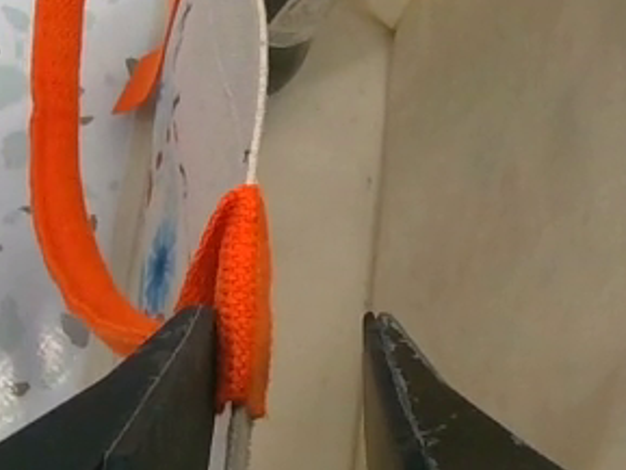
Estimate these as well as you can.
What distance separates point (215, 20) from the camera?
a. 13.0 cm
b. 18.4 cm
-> b
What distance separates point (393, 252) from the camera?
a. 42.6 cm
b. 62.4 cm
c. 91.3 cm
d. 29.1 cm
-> a
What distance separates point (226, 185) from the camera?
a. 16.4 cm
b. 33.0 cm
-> a
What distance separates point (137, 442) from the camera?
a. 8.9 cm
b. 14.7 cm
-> a
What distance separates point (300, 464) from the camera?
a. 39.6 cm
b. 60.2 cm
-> a
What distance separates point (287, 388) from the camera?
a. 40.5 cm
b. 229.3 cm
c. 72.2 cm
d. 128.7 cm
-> a
